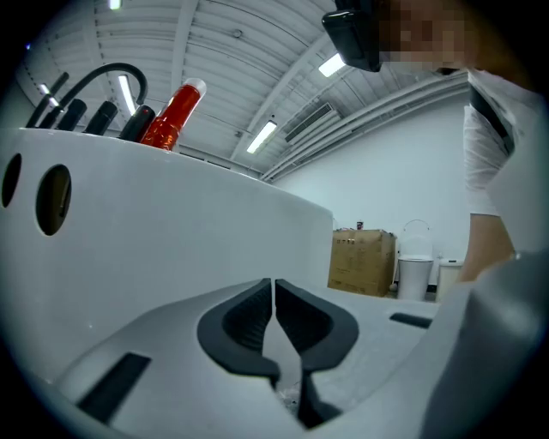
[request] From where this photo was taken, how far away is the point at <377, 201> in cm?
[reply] About 171.1cm
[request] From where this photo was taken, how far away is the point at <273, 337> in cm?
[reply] About 21.6cm
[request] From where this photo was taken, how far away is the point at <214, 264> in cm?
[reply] About 17.2cm
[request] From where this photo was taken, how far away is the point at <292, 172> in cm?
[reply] About 371.0cm
